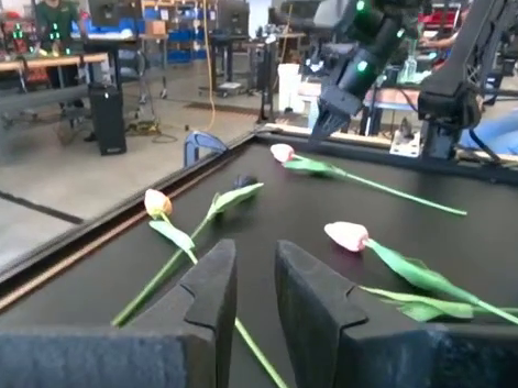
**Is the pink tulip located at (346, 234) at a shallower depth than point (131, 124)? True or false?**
True.

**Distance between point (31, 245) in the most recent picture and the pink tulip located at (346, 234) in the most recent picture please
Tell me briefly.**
Estimated: 82.6 in.

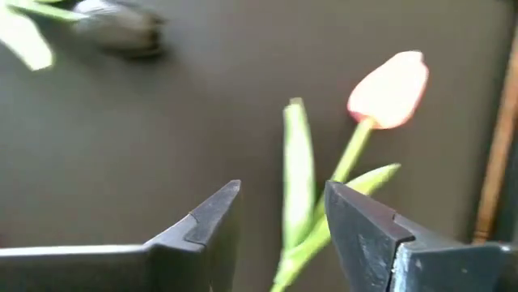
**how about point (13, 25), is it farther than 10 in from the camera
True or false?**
False.

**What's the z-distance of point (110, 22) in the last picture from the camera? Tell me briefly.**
Approximately 6.1 in.

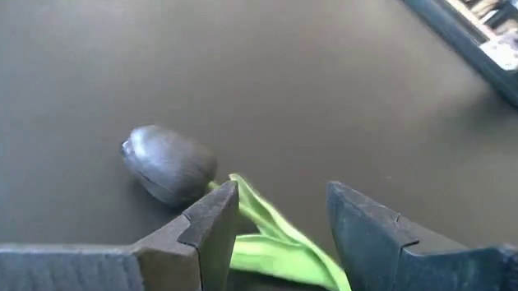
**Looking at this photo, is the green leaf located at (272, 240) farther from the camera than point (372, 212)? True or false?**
True.

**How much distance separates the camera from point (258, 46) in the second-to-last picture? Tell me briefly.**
Point (258, 46) in the second-to-last picture sits about 7.0 in away.

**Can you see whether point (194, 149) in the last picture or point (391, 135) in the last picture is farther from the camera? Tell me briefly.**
Point (391, 135) in the last picture is more distant.

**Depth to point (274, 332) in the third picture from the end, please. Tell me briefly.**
That's 11.8 in.

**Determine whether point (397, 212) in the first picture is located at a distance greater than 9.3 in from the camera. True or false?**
True.

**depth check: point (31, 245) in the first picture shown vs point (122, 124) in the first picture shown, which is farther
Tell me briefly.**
My answer is point (122, 124) in the first picture shown.

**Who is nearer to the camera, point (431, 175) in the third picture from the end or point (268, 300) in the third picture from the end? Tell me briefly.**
point (268, 300) in the third picture from the end

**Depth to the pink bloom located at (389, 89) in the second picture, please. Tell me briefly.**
I'd estimate 6.1 in.

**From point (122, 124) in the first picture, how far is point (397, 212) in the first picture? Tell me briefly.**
roughly 132.4 in

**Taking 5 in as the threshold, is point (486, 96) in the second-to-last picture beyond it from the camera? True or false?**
True.

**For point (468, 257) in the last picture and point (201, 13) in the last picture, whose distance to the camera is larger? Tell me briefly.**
My answer is point (201, 13) in the last picture.

